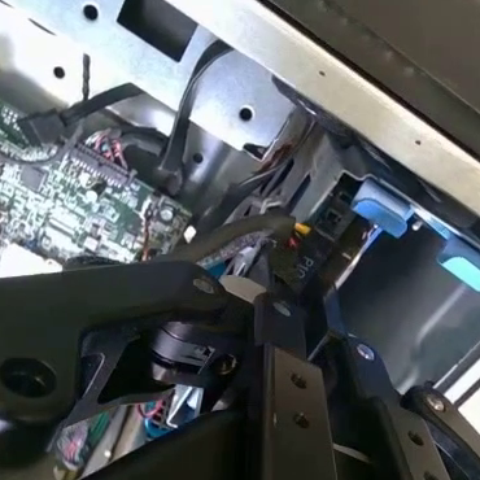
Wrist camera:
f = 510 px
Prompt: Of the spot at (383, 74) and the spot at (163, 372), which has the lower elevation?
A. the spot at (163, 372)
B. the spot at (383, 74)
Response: B.

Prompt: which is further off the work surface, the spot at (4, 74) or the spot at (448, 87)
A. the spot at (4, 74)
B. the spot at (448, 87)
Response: B.

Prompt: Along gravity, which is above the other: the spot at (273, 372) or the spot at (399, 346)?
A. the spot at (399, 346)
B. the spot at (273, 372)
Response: B.

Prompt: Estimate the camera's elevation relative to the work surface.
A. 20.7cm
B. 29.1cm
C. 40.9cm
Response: B.

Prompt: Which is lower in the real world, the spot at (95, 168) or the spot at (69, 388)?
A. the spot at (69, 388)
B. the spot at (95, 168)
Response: B.

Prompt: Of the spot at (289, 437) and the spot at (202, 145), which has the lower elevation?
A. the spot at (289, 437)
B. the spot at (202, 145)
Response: B.

